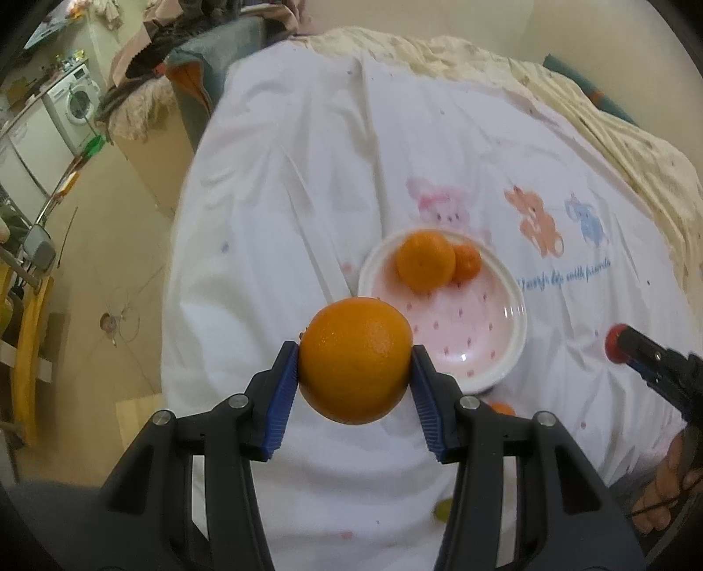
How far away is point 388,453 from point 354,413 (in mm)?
153

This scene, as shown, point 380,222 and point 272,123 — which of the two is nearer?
point 380,222

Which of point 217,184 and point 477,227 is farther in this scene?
point 477,227

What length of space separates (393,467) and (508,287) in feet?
0.784

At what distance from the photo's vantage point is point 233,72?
0.333 meters

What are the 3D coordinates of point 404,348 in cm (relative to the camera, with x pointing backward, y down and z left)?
(-10.9, 2.7, -2.2)

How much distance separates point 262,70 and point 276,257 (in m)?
0.406

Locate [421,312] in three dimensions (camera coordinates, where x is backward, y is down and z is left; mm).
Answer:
(-291, 32, -76)

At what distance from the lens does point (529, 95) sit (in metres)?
0.638

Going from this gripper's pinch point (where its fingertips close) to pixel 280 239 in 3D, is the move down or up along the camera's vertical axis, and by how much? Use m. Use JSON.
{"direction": "up", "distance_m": 0.083}

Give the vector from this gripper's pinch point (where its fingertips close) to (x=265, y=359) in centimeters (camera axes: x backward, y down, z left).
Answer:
(-9.8, 3.4, 7.8)

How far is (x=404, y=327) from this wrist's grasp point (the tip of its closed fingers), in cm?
3.1

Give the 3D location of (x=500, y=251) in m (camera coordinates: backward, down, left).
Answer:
(-0.327, -0.042, -0.200)

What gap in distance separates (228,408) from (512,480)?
28.1 centimetres

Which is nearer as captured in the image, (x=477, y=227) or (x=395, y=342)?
(x=395, y=342)

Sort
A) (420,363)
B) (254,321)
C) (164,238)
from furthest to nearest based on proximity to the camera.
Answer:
(164,238) → (254,321) → (420,363)

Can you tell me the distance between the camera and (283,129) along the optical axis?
381mm

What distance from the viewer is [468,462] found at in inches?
1.99

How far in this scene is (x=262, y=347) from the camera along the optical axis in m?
0.231

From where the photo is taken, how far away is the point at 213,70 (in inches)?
10.75

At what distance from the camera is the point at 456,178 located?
15.06 inches

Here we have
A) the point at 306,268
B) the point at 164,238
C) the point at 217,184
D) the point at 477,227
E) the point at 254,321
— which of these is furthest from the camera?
the point at 164,238

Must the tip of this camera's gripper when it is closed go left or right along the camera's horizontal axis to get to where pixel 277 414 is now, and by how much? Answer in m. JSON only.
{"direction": "left", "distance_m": 0.024}

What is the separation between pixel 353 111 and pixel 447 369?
0.434m

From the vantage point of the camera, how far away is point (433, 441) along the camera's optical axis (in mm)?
69

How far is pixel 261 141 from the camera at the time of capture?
348 millimetres

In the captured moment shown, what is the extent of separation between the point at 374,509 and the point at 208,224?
1.147ft
